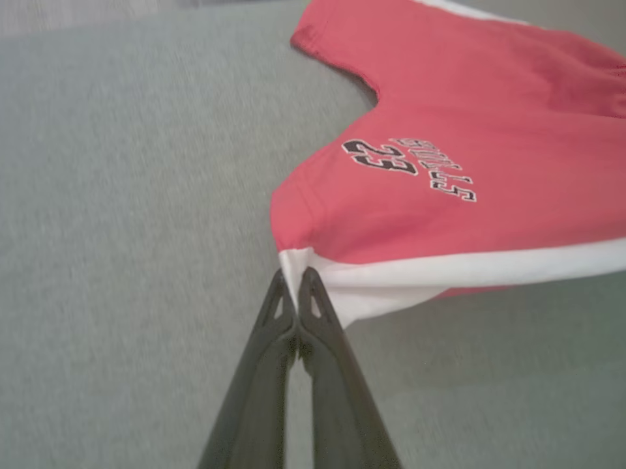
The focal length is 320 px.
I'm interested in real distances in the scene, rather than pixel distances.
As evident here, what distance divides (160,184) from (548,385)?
0.30 m

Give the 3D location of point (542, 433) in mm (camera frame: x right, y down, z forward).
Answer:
(156, 135, 211)

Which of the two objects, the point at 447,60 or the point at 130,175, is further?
the point at 447,60

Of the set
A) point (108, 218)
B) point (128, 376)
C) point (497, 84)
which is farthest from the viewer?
point (497, 84)

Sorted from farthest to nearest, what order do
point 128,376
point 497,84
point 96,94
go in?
point 497,84
point 96,94
point 128,376

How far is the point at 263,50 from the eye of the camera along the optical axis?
0.27 m

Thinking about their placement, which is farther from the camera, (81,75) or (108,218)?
(81,75)

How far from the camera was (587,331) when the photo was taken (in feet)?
0.77

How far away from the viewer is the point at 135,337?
174mm

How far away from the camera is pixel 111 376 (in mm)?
166

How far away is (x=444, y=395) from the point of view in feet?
0.66

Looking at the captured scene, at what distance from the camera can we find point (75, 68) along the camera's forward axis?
0.758ft

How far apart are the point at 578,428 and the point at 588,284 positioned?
10.4 cm

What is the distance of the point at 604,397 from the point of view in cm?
22.9

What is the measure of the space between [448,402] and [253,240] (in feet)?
0.53

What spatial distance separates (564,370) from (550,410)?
30mm

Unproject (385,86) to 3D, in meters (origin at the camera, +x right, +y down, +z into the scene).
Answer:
(0.056, -0.115, 0.254)

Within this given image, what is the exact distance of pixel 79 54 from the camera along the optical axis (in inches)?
9.35

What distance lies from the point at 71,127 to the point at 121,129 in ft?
0.11

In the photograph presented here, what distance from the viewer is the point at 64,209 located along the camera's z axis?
19.1 cm

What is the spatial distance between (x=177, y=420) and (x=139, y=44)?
276 millimetres

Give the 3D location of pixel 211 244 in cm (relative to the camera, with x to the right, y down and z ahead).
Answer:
(-6.4, 0.6, 19.8)
